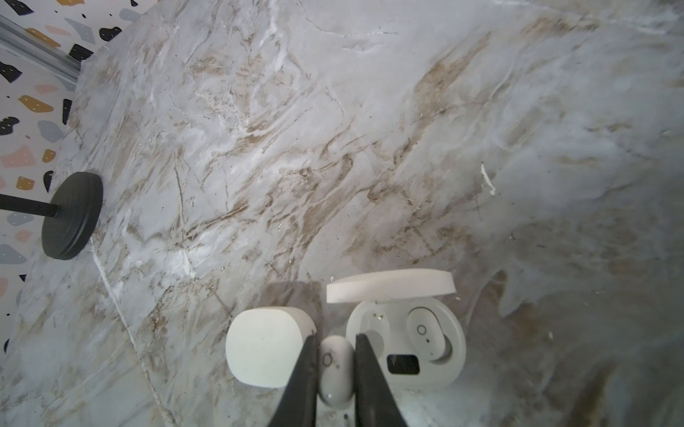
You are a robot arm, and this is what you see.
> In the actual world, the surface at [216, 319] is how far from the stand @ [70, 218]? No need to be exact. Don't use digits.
Twenty-eight centimetres.
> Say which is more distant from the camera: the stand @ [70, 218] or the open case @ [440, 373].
The stand.
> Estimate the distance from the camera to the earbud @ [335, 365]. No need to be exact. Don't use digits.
Seven centimetres.
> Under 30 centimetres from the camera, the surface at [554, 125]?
Yes.
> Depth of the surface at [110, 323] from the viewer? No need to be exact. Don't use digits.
Twenty-five centimetres.
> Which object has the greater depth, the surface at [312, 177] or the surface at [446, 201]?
The surface at [312, 177].
